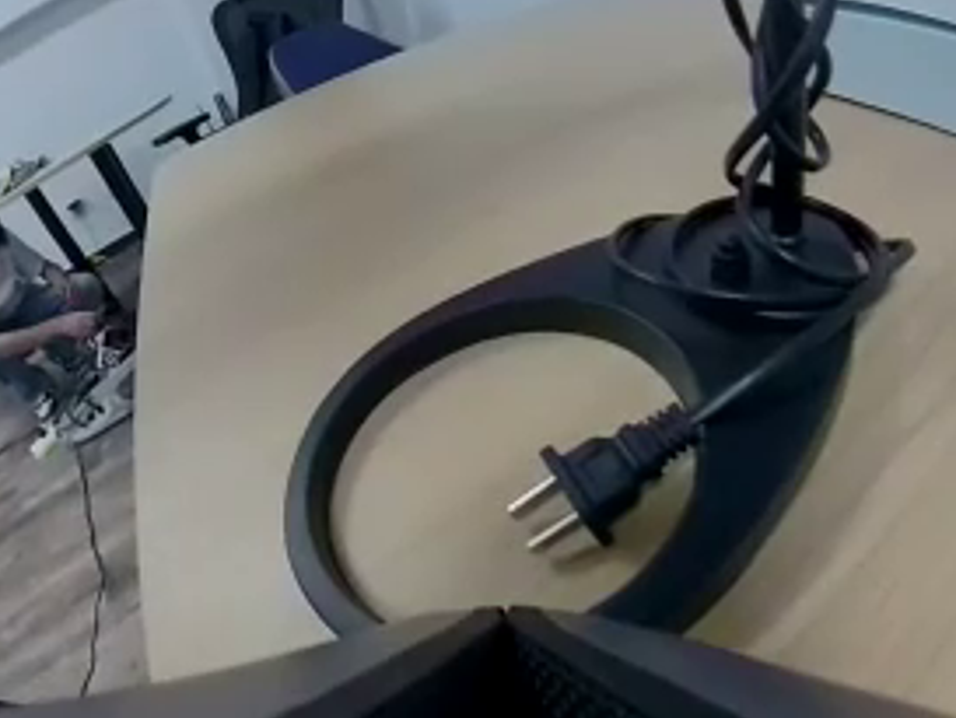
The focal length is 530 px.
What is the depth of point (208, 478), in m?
0.192
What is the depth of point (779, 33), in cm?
13.1
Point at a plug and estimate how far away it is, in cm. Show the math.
Pixel: (604, 478)
Edge pixels: (590, 438), (618, 520)
Size in pixels = sqrt((618 - 590)^2 + (520 - 438)^2) = 87 px
Physical size: about 2.3 cm
Distance from the camera = focal length * physical size / size in pixels = 530 * 2.3 / 87 = 14.0 cm
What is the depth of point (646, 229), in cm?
21.0
